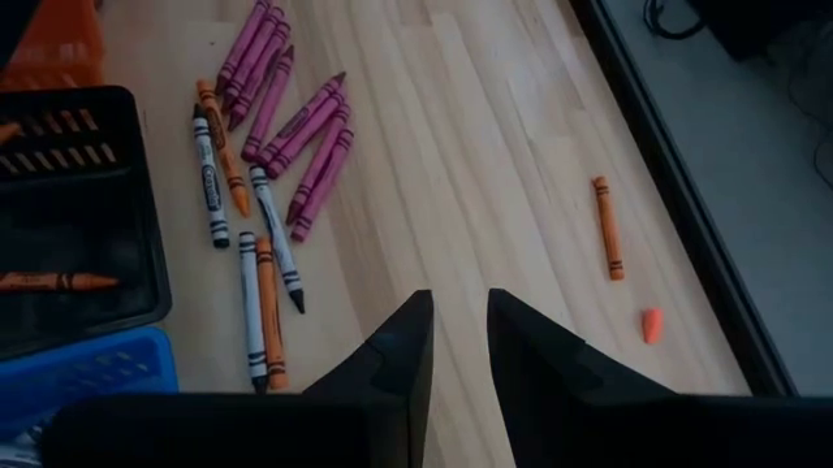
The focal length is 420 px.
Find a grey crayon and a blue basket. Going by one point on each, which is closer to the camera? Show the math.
Grey crayon: pixel (288, 267), depth ≈ 23.5 cm
Blue basket: pixel (120, 363), depth ≈ 17.4 cm
Depths: 17.4 < 23.5
Answer: blue basket
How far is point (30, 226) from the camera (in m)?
0.21
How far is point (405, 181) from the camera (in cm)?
28.4
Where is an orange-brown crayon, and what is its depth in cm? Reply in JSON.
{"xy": [236, 182], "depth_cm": 24.1}
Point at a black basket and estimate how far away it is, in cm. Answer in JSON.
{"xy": [80, 225], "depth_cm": 21.4}
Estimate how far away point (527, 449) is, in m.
0.08
